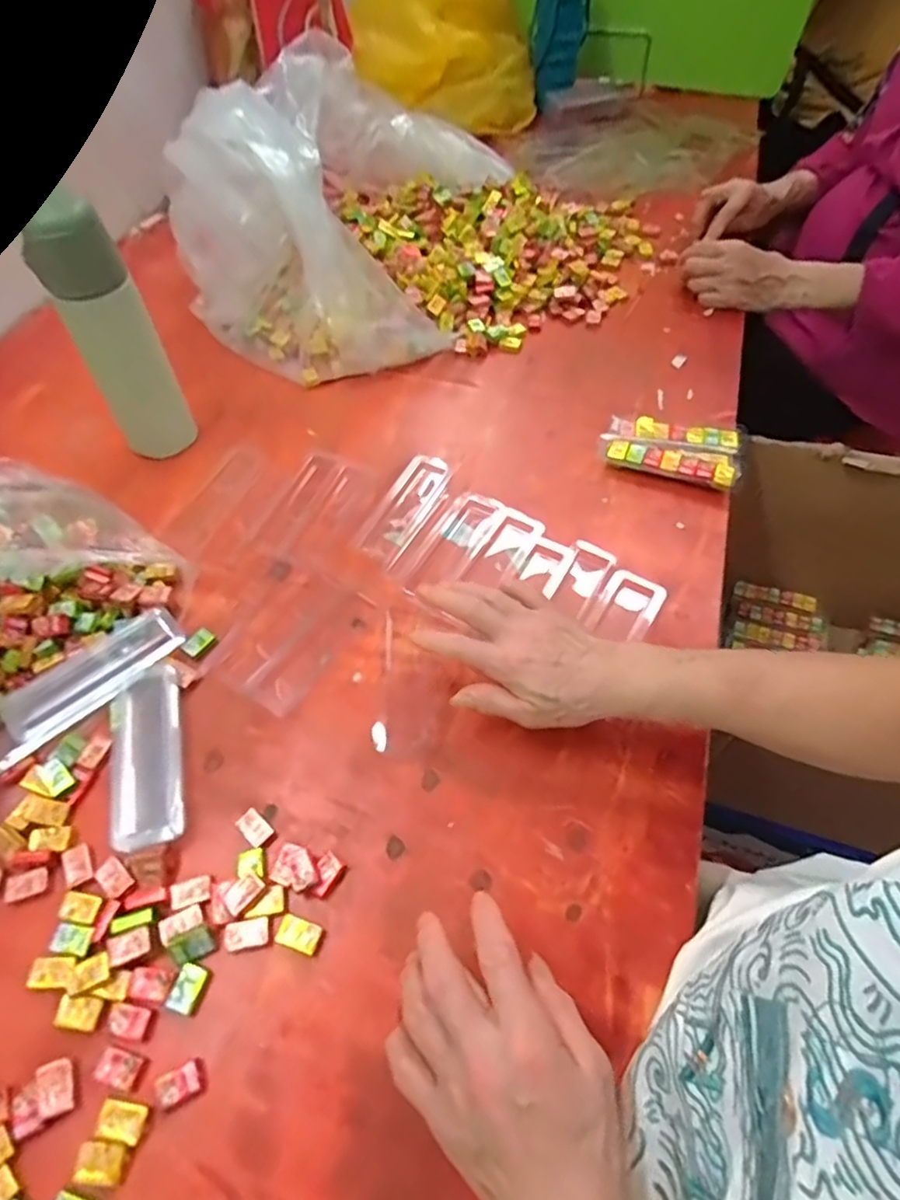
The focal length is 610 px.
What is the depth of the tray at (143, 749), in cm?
45.8
